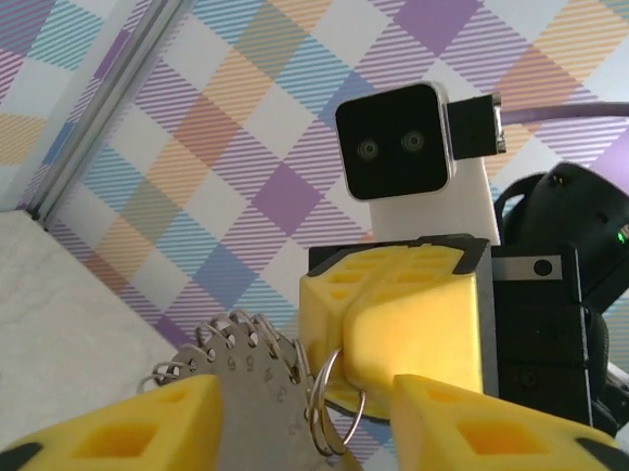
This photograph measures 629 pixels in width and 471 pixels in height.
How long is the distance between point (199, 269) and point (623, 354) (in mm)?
684

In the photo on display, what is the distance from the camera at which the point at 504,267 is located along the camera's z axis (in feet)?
0.528

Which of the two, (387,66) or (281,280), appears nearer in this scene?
(387,66)

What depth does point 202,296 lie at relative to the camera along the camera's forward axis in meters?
0.747

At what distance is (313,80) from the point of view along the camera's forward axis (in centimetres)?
65.7

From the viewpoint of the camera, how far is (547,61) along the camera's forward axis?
597 mm

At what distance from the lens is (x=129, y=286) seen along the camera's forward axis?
0.769 metres

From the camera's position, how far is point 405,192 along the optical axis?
174 mm

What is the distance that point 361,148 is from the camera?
175 mm

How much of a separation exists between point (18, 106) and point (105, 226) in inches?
9.78

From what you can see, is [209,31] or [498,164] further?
[209,31]

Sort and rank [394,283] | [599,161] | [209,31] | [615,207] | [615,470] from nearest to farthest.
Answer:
[615,470] → [394,283] → [615,207] → [599,161] → [209,31]

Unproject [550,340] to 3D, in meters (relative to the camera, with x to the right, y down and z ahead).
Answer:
(0.082, 0.037, 0.149)

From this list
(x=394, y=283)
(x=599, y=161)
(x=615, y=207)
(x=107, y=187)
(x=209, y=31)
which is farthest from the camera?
(x=107, y=187)

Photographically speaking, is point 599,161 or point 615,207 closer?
point 615,207

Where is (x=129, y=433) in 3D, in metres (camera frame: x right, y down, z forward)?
(-0.031, 0.034, 0.071)

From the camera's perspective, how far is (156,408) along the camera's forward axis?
7.4 centimetres

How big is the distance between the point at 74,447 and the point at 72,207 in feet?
2.679

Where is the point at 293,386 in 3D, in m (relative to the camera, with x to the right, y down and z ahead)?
(-0.005, 0.038, 0.108)

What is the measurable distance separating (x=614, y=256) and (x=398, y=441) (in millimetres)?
176

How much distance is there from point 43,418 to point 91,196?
420 millimetres

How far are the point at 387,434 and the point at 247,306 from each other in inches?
12.67

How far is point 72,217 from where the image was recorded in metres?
0.768
